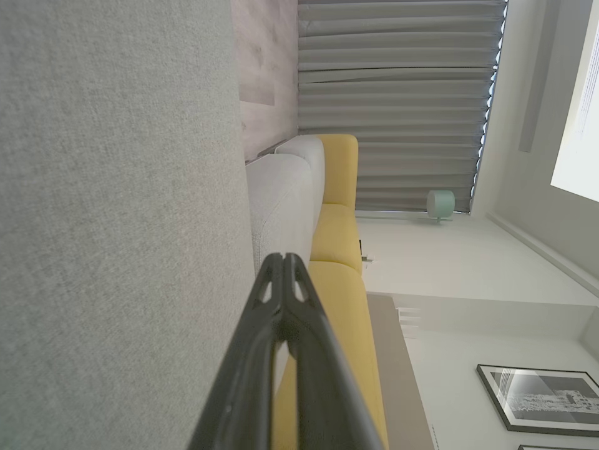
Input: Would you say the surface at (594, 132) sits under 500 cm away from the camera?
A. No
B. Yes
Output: B
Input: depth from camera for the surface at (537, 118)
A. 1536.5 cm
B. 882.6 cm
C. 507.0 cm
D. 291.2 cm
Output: D
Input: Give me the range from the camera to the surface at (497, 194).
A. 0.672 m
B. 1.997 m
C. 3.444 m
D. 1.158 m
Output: C
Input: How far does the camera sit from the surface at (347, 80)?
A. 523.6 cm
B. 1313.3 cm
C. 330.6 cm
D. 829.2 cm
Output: C
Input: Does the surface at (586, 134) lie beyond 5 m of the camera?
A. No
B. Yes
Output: A
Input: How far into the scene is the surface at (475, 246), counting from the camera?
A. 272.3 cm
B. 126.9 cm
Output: A
